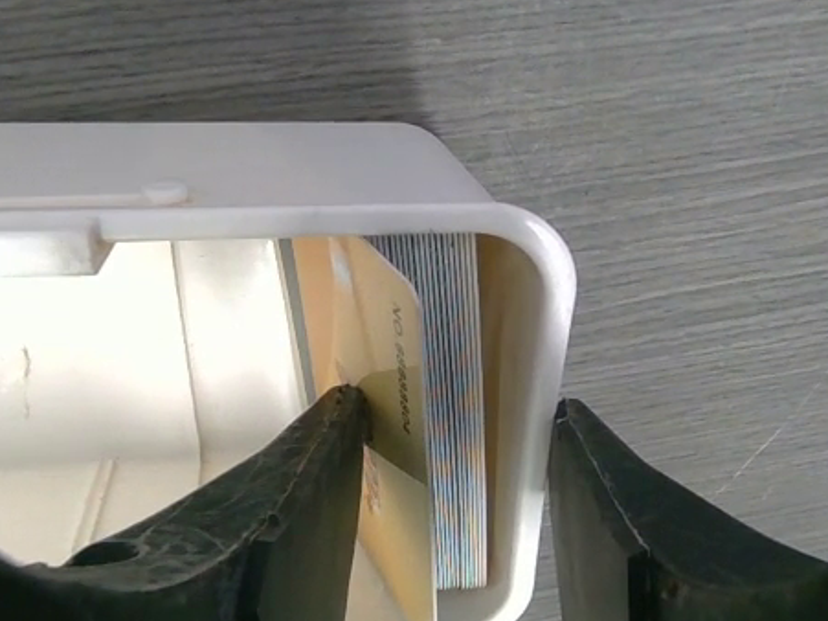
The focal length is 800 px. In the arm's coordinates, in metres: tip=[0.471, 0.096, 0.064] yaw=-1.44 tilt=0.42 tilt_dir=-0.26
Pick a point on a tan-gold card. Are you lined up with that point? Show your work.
Tan-gold card: pixel (355, 291)
Where the gripper would land: (454, 407)
Error right in the picture ~ -0.016 m
Error up in the picture ~ 0.021 m
Picture right, in the arm's axes = (cos(yaw), sin(yaw)) = (cos(-1.44), sin(-1.44)) = (0.130, -0.991)
Picture up, in the arm's axes = (-sin(yaw), cos(yaw)) = (0.991, 0.130)
Move = error right * picture right + error up * picture up = -0.016 * (0.130, -0.991) + 0.021 * (0.991, 0.130) = (0.019, 0.019) m
Target = tip + move = (0.471, 0.096) + (0.019, 0.019) = (0.490, 0.115) m
Distance to move = sqrt(0.019**2 + 0.019**2) = 0.027 m
Lined up (within 0.02 m)? 0.027 >= 0.02, so no
